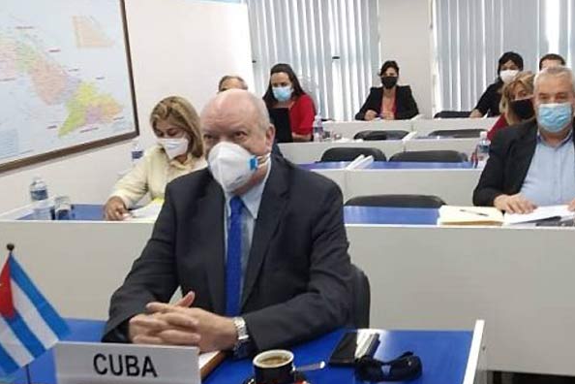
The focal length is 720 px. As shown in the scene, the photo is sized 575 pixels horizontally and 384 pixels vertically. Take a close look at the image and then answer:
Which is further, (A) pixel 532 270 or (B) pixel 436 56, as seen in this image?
(B) pixel 436 56

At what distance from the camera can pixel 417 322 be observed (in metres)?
2.75

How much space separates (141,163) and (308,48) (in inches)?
179

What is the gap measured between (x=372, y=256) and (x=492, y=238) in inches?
17.9

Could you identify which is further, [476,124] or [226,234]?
[476,124]

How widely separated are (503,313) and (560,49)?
5016 millimetres

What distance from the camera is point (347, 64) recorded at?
25.1 feet

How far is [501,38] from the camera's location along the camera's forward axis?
23.3ft

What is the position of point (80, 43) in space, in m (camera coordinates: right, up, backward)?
(-1.39, 1.00, -4.89)

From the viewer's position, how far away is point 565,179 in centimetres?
279

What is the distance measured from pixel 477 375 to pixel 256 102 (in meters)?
0.93

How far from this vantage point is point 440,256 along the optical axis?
2644 millimetres

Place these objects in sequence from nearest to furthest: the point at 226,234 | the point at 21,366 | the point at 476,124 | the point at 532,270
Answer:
the point at 21,366 → the point at 226,234 → the point at 532,270 → the point at 476,124

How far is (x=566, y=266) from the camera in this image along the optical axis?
2491mm

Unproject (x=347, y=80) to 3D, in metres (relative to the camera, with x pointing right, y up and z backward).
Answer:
(0.64, 1.19, -7.68)

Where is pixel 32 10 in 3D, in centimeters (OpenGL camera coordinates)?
(-156, 111, -444)

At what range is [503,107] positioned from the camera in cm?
362

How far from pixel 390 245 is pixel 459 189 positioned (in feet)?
3.89

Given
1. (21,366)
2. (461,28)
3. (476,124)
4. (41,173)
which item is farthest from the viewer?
(461,28)

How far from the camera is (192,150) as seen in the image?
11.1ft

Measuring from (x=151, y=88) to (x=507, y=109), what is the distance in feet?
10.5

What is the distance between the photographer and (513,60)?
5904 mm

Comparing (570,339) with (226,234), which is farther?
(570,339)
